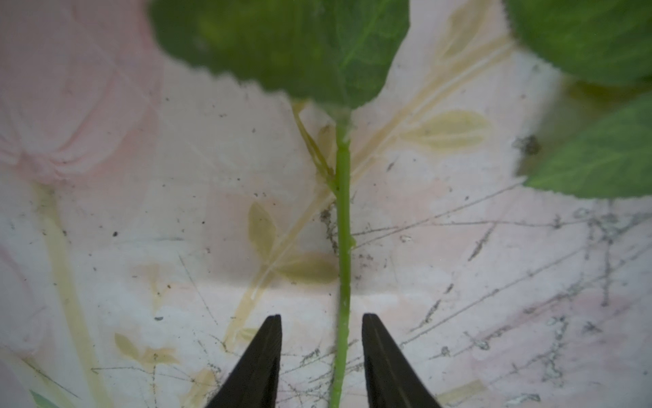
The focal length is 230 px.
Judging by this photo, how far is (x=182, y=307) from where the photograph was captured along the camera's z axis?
12.1 cm

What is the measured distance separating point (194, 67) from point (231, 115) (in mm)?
19

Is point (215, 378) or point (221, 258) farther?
point (215, 378)

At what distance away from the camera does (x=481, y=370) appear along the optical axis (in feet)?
0.387

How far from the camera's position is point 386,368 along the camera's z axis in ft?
0.219

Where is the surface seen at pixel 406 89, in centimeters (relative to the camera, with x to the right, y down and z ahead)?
(2.9, -3.6, 8.0)

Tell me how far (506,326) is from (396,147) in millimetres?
98

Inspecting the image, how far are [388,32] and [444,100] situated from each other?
2.9 centimetres

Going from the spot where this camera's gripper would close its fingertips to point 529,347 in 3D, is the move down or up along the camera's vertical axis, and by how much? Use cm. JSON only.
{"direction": "down", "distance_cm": 1.7}

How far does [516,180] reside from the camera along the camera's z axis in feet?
0.284

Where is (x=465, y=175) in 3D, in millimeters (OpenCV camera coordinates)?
(55, -8, 87)

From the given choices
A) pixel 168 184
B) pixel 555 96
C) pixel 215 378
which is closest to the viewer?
pixel 555 96

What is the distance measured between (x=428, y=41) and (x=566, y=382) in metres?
0.168

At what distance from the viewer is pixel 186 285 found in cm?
11.6

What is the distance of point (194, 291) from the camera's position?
117 millimetres

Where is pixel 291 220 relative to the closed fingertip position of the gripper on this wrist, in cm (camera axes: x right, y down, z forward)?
(-1.3, -4.2, 0.4)

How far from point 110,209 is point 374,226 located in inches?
4.72

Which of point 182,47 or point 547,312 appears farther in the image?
point 547,312

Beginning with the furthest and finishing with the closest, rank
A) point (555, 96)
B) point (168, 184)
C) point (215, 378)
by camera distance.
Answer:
1. point (215, 378)
2. point (168, 184)
3. point (555, 96)

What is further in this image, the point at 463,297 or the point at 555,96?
the point at 463,297

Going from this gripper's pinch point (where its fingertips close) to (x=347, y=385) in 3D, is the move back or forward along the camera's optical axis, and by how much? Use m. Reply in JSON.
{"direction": "forward", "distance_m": 0.034}

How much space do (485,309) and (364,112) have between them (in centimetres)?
10.1

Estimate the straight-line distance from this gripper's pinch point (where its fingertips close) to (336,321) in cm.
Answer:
2.3

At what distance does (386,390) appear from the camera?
6.7 centimetres

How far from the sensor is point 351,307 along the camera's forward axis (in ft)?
0.367

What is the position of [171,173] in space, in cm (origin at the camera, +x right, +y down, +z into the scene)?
(-6.3, -1.0, 9.7)

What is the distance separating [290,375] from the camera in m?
0.131
